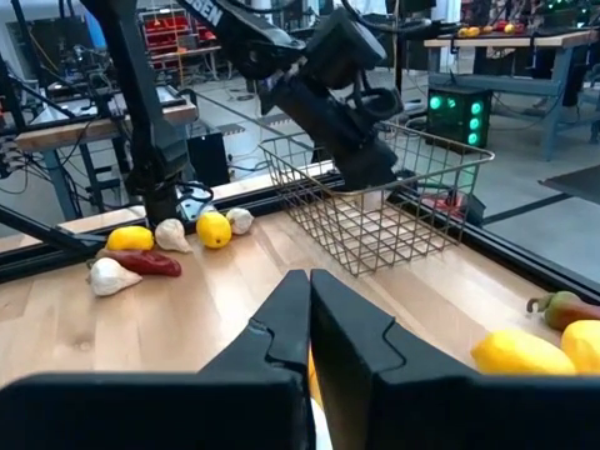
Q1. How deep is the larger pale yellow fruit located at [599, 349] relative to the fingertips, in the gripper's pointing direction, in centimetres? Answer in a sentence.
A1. The forward offset of the larger pale yellow fruit located at [599, 349] from the gripper's fingertips along the tool axis is 16.0 cm.

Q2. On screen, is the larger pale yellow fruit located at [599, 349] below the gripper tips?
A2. Yes.

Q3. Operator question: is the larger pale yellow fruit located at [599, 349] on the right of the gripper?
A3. Yes.

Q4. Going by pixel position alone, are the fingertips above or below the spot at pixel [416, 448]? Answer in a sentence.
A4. The fingertips appear above the spot at pixel [416, 448] in the picture.

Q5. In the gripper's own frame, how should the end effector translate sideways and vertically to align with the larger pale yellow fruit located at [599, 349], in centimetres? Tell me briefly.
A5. It's 24.7 cm right and 14.3 cm down.

